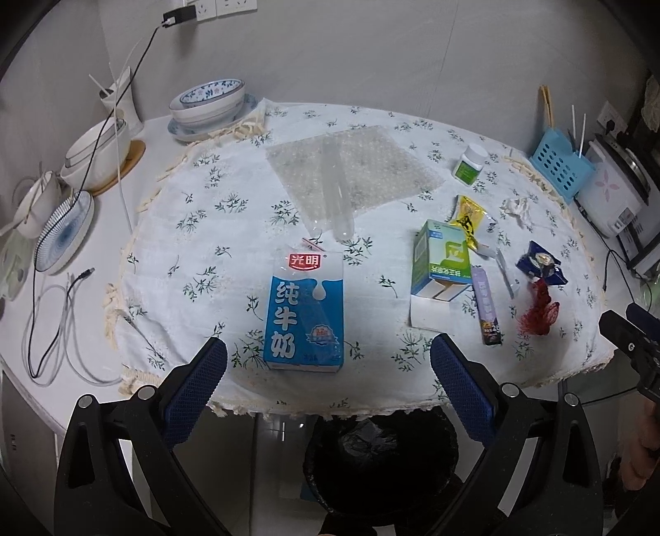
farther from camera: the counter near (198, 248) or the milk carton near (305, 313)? The counter.
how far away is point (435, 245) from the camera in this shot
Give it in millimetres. 244 mm.
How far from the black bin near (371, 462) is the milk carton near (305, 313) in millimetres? 583 mm.
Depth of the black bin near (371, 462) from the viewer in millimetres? 526 mm.
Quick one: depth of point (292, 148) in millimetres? 383 mm.
